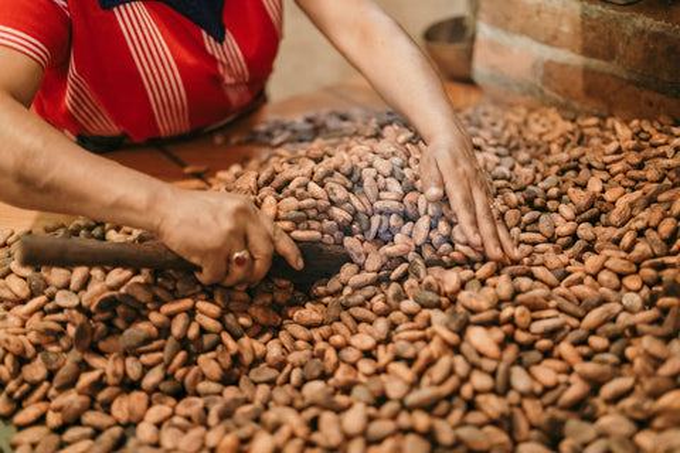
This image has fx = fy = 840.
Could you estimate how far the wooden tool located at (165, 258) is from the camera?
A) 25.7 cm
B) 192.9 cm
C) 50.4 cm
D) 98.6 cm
D)

